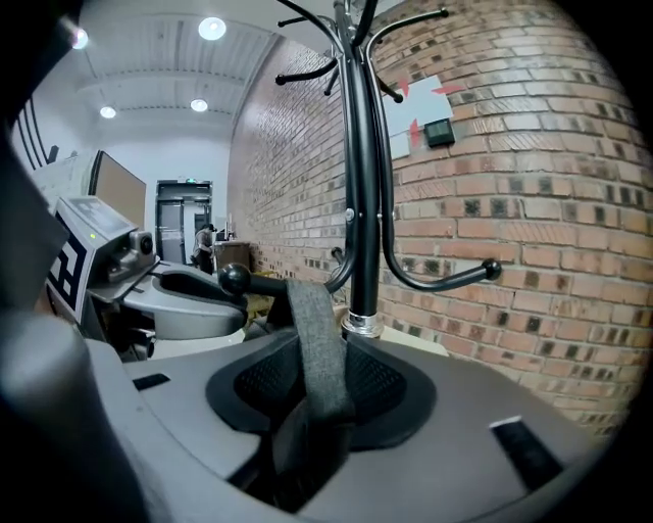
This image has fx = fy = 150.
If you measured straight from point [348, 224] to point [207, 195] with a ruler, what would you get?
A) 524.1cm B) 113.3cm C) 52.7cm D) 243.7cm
A)
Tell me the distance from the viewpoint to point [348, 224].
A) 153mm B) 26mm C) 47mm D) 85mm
A)
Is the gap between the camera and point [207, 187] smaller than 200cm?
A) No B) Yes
A)
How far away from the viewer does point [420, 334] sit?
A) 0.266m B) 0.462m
B)
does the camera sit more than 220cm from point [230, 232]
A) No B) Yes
B)
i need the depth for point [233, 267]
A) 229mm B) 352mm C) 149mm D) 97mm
D)
